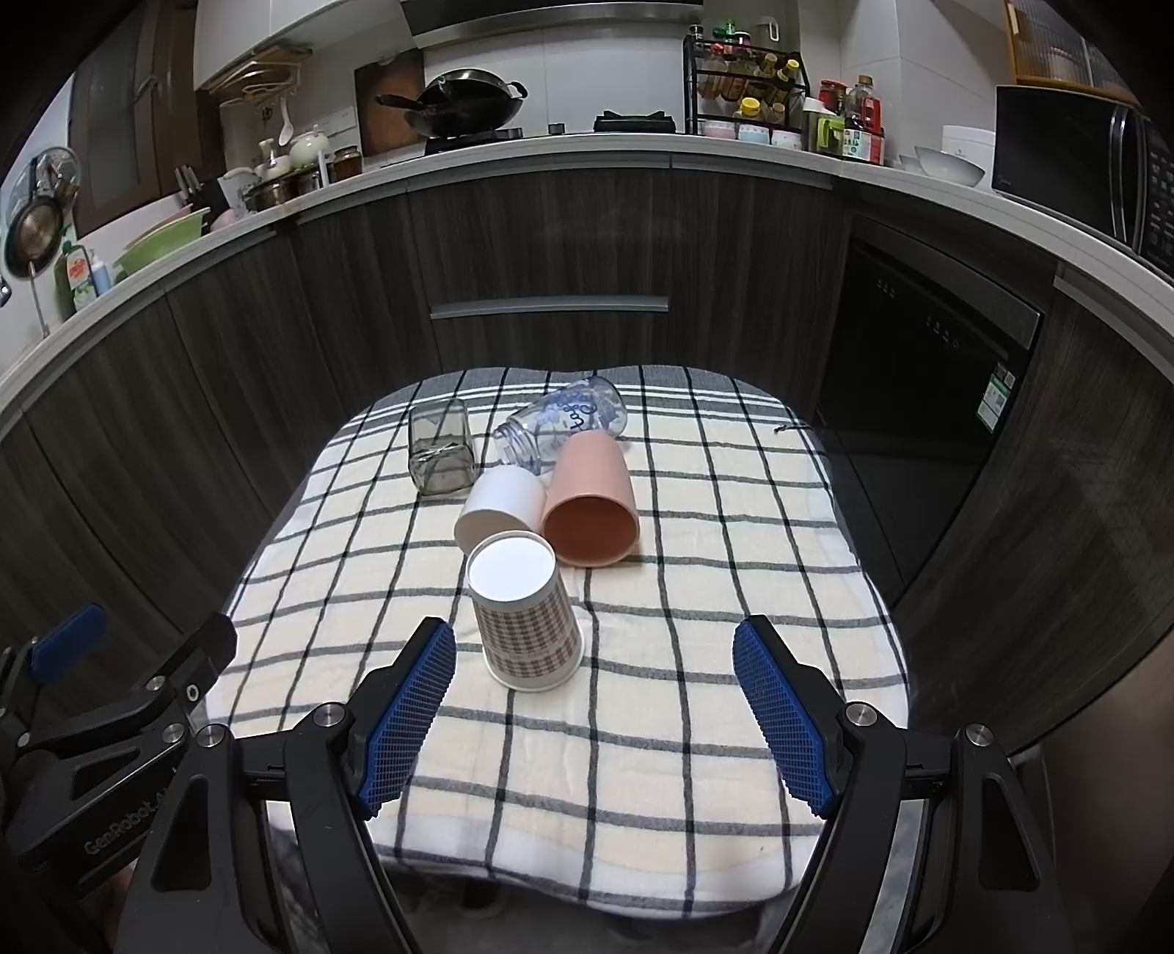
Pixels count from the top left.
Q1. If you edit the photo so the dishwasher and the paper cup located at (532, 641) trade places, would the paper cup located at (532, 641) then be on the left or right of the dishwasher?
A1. right

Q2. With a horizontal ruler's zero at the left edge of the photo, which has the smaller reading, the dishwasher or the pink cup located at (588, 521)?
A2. the pink cup

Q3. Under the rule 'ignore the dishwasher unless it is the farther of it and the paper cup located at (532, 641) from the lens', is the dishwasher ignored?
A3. no

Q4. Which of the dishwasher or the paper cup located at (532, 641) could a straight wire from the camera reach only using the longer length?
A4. the dishwasher

